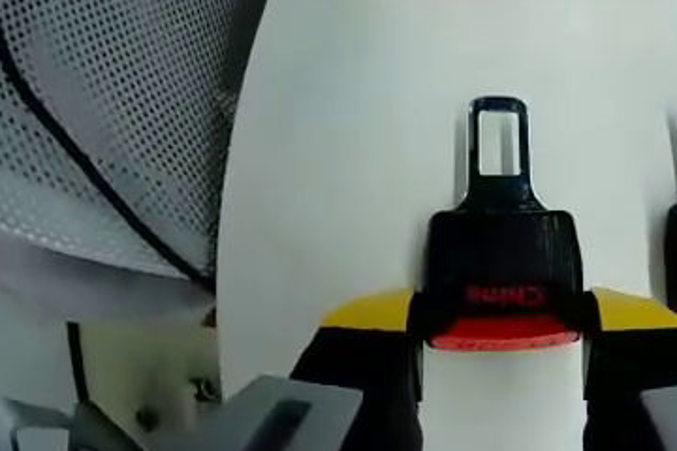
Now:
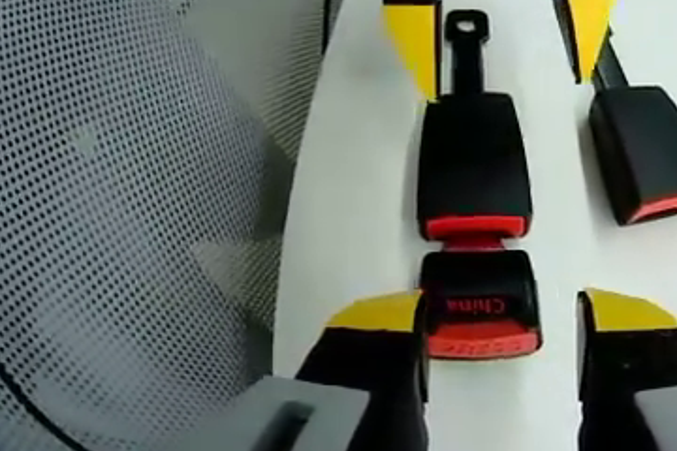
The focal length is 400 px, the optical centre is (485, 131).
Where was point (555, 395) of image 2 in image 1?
[542, 72]
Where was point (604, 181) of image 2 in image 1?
out of view
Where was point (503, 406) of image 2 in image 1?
[487, 77]
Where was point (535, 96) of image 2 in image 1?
out of view
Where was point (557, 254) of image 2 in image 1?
out of view
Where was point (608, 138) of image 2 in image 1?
out of view
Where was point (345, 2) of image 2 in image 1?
out of view
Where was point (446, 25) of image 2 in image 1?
out of view
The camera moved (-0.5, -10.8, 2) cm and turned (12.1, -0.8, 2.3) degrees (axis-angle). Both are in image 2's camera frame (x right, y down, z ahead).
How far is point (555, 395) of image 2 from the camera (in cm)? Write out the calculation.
In image 1: (542, 72)
Lens distortion: too large to triangulate
Depth by eye ≈ 14.8 cm
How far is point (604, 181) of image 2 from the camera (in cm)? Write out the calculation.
In image 1: out of view, so can't triangulate
Depth by eye ≈ 20.7 cm
